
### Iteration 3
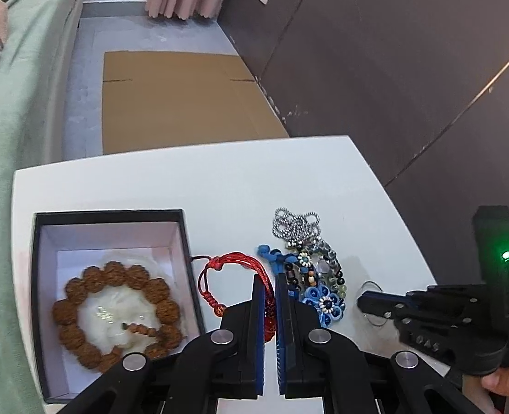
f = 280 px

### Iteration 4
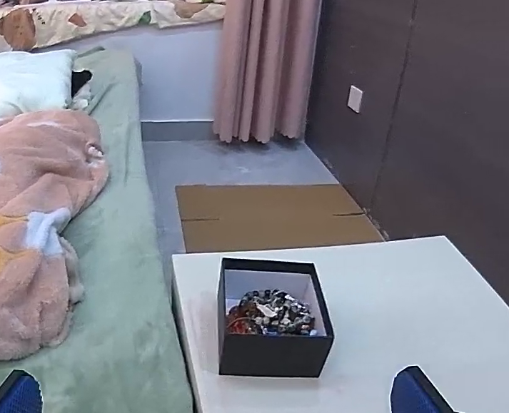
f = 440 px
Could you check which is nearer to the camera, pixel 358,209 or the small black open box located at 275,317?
The small black open box located at 275,317.

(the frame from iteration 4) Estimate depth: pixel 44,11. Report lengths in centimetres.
Approximately 160.0 cm.

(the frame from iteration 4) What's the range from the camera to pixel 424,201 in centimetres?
Approximately 129.5 cm.

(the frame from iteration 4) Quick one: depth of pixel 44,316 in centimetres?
Approximately 40.9 cm.

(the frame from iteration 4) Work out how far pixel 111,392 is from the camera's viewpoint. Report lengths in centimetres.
Approximately 37.1 cm.

